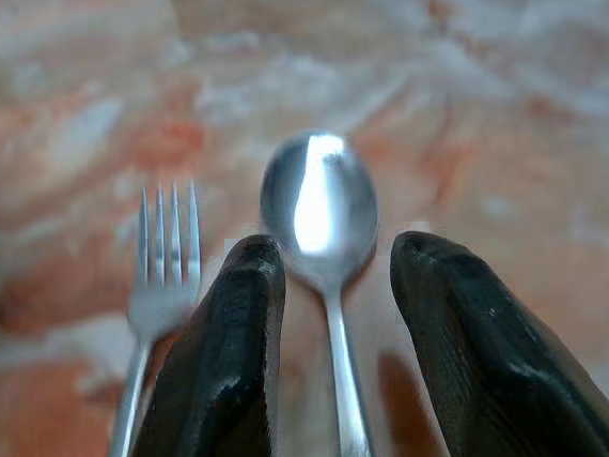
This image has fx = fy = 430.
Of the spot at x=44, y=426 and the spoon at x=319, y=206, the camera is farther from the spoon at x=319, y=206.
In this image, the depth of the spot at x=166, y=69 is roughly 23.1 cm.
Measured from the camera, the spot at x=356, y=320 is 12.1 cm away.
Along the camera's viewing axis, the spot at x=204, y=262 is 13.8 cm out.
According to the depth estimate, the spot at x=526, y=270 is 12.9 cm from the camera.
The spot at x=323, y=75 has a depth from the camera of 21.4 cm.
